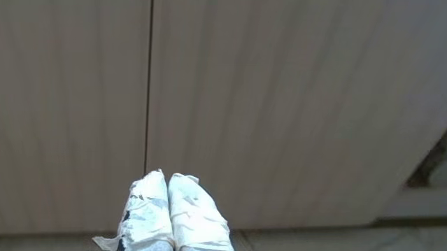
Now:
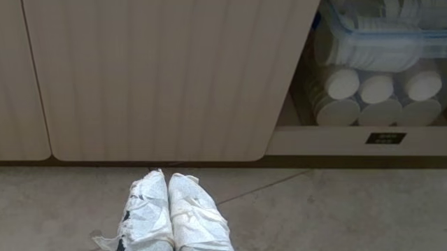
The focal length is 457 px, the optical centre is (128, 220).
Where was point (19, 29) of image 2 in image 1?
[139, 106]
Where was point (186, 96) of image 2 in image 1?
[308, 167]
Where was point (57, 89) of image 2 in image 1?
[165, 165]
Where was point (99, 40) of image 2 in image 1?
[229, 116]
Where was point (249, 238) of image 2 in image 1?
out of view
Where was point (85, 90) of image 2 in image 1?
[198, 165]
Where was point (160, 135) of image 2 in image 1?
[267, 204]
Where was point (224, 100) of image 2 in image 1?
[349, 170]
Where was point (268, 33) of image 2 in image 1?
[422, 105]
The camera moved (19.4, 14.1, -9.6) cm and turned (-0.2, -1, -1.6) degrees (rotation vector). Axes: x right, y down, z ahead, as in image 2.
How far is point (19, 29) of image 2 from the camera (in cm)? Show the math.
Match in image 1: (139, 106)
Lens distortion: small
With the camera's turn undone = (139, 106) rotated by (0.2, 1, 1.6) degrees = (150, 105)
Shift in x = 150 − 19 = 131 px
Pixels from centre = 150 − 128 = 22 px
Depth = (focal length × move right − pixels from centre × move ahead) ÷ shift = (457 × 19.4 − 22 × (-9.6)) ÷ 131 = (8865.8 − (-211.2)) ÷ 131 = 9077 ÷ 131 = 69.3 cm
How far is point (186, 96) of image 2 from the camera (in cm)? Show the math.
Match in image 1: (308, 167)
Lens distortion: small
With the camera's turn undone = (308, 167) rotated by (0.2, 1, 1.6) degrees = (319, 170)
Shift in x = 319 − 186 = 133 px
Pixels from centre = 319 − 128 = 191 px
Depth = (focal length × move right − pixels from centre × move ahead) ÷ shift = (457 × 19.4 − 191 × (-9.6)) ÷ 133 = (8865.8 − (-1833.6)) ÷ 133 = 10699.4 ÷ 133 = 80.4 cm
